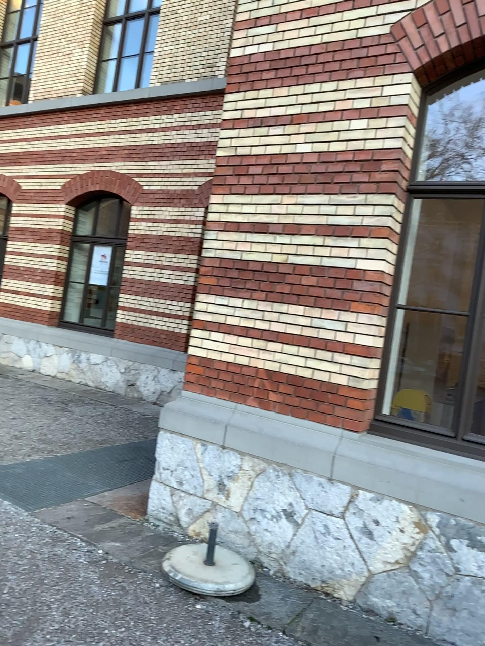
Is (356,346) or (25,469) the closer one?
(356,346)

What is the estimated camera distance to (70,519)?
3.89m

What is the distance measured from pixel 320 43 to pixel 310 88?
327 millimetres

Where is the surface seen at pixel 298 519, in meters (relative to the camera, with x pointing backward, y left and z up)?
(-3.49, -0.37, -1.33)

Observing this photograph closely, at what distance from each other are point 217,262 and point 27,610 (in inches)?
99.9

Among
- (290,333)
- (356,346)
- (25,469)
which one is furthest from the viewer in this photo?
(25,469)

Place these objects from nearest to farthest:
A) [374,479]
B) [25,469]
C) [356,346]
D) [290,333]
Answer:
[374,479] < [356,346] < [290,333] < [25,469]

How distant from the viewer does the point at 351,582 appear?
3.27 metres

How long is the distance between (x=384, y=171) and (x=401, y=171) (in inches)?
4.6

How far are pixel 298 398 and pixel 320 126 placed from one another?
1.90 metres

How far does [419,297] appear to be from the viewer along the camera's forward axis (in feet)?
13.3

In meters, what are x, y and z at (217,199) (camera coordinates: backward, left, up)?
(-4.19, 0.19, 0.91)

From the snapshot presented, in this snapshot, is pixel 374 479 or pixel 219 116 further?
pixel 219 116

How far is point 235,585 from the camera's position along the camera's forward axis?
3.15 meters

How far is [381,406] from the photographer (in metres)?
3.59

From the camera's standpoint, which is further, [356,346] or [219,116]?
[219,116]

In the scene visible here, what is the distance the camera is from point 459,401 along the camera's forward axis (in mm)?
3371

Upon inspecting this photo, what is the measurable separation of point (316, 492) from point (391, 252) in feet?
5.30

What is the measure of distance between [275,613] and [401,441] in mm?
1269

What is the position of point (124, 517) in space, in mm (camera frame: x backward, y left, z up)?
(-4008, 881, -1508)

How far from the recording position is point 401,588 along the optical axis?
10.3 feet

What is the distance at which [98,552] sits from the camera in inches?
136

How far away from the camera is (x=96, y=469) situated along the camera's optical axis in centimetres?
499
